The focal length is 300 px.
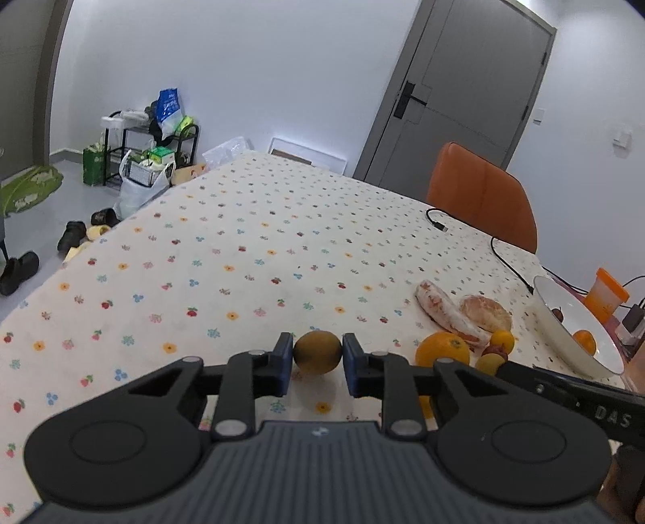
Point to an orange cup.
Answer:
(607,294)

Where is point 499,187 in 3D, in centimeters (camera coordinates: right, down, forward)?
(52.0, -23.9, 73.6)

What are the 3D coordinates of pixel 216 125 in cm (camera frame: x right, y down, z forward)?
(-63.2, -87.9, 161.0)

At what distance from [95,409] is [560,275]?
1.438 m

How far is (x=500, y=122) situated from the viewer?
1430mm

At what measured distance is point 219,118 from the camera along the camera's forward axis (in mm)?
1585

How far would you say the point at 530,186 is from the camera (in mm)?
1311

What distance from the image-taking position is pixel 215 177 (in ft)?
1.170

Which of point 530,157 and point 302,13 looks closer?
point 302,13

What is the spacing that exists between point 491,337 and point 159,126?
6.111ft

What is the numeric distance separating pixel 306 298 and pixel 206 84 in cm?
182.6

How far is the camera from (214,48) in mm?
1354

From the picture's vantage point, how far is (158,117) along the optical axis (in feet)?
4.450

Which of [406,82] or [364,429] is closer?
[364,429]

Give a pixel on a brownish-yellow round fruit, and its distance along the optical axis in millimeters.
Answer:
[317, 352], 138 millimeters

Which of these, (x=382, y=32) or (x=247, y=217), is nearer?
(x=247, y=217)

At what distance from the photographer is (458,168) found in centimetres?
64.8

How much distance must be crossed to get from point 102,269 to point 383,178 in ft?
5.622

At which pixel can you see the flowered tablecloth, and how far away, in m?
(242, 258), 0.240 m

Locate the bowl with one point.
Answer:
(573,327)

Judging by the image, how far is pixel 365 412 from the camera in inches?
6.12
